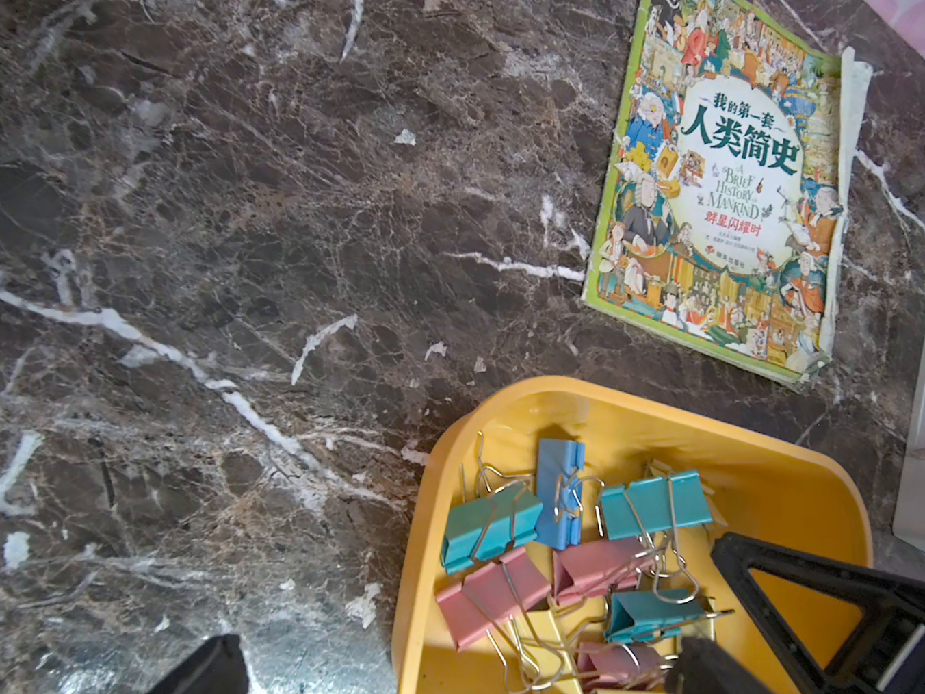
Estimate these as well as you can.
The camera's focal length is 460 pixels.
Operator: In the hand cam, gripper up or down to aim squarely at the picture book at (718, 241)?
Robot: Up.
Operator: Exercise: find the lateral displacement from the fingertips to the picture book at (718, 241). Measure in cm. Round it. Don't use digits.
Robot: Seventeen centimetres right.
Operator: Left of the end effector or right of it, where's the teal binder clip at (490, 526)?
Robot: Right.
Operator: How much more forward travel do the fingers need to be level with the teal binder clip at (490, 526)? Measure in cm. Round it. Don't use digits.
Robot: Ten centimetres.
Operator: what is distance of the picture book at (718, 241) to the camera
Measure in cm. Round it. Don't use digits.
Robot: Twenty-nine centimetres.
